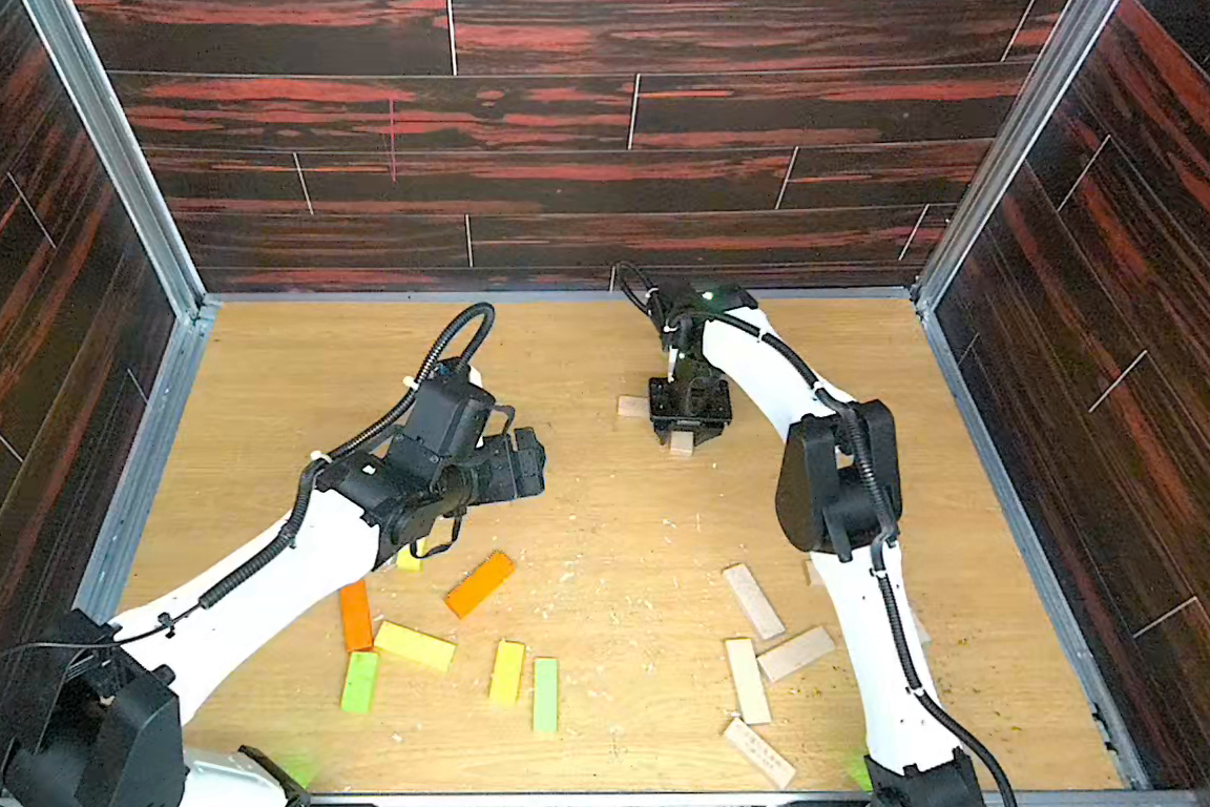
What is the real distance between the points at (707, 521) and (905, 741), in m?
0.358
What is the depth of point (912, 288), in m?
1.247
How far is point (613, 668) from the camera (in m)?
0.860
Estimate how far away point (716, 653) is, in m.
0.871
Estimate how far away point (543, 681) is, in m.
0.840
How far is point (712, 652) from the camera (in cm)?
87.1
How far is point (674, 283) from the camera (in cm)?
92.9
